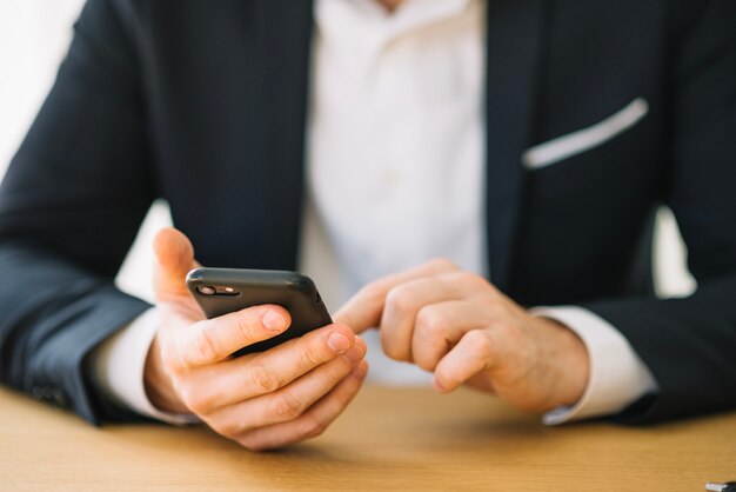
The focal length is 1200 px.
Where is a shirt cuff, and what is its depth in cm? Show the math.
Position in the image: (604, 367)
Endpoints: (576, 306), (617, 412)
Span in pixels = sqrt((617 - 576)^2 + (412 - 306)^2) = 114 px
True span: about 6.7 cm
Distance from the camera = focal length * true span / span in pixels = 1200 * 6.7 / 114 = 70.5 cm
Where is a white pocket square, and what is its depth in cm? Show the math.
Position in the image: (586, 137)
Endpoints: (524, 165), (648, 107)
Span in pixels = sqrt((648 - 524)^2 + (165 - 107)^2) = 137 px
True span: about 9.9 cm
Distance from the camera = focal length * true span / span in pixels = 1200 * 9.9 / 137 = 86.7 cm
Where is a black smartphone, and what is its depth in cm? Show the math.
Position in the image: (256, 293)
Endpoints: (187, 283), (328, 313)
Span in pixels = sqrt((328 - 187)^2 + (313 - 283)^2) = 144 px
True span: about 6.9 cm
Distance from the camera = focal length * true span / span in pixels = 1200 * 6.9 / 144 = 57.5 cm
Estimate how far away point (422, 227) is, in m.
0.909
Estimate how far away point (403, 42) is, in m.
0.905
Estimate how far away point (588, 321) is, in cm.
72.7
